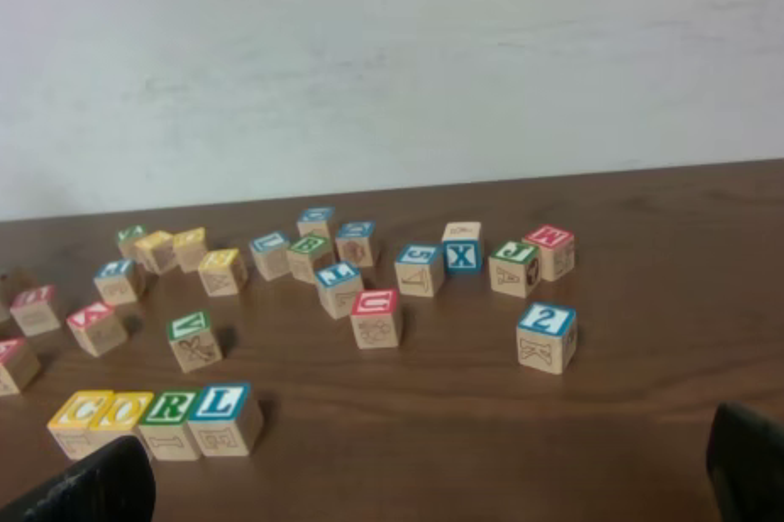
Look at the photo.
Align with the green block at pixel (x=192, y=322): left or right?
Left

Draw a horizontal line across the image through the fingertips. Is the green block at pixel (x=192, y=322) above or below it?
Above

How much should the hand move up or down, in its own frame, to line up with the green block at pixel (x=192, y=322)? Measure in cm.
Down: 13.1 centimetres

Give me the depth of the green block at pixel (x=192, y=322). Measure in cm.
40.0 centimetres

